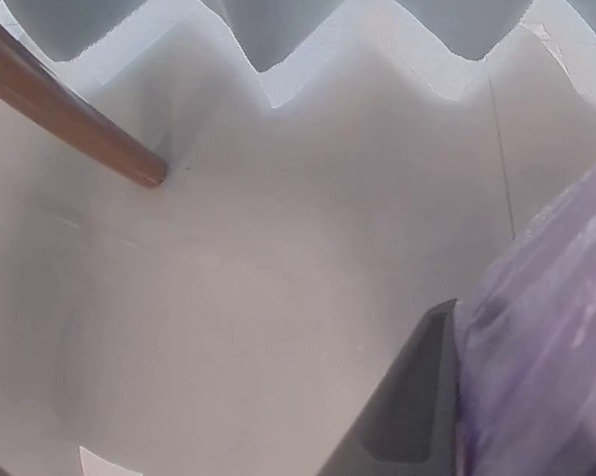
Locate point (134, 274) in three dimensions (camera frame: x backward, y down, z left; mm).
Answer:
(-353, 35, 138)

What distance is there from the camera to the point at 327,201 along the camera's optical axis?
1.118 feet

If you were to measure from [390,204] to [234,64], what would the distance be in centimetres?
20.2

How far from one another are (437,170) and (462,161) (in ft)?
0.086

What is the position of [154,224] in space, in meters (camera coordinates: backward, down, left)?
(-0.356, -0.007, 0.122)

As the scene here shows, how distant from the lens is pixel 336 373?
0.324 m

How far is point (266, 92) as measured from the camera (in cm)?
36.2

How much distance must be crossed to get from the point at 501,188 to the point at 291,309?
0.208 m

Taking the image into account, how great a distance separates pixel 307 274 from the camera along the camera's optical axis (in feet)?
1.101

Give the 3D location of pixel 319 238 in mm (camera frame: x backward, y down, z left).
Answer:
(-337, 1, -17)

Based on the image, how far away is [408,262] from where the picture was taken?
12.82 inches

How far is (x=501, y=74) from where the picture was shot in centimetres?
33.8

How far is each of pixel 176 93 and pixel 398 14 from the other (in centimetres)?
24.0

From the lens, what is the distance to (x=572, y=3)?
11.44 inches

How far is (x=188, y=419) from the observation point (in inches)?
13.18

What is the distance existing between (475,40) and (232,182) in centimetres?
24.5

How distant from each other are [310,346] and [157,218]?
0.163 metres

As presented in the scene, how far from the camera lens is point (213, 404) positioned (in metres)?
0.333
